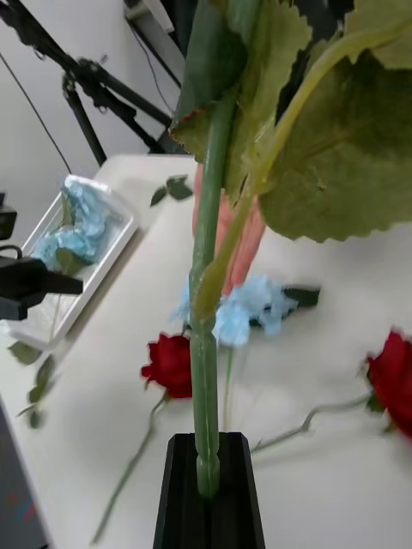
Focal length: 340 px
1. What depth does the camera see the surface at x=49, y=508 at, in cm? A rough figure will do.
approximately 55 centimetres
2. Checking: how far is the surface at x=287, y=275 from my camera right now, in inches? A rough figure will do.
approximately 19 inches
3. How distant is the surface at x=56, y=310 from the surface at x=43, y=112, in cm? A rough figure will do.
approximately 175 centimetres
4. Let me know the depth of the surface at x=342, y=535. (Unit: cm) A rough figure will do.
approximately 31 centimetres
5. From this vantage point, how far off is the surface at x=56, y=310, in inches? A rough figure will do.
approximately 32 inches
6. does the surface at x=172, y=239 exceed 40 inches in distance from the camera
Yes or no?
no
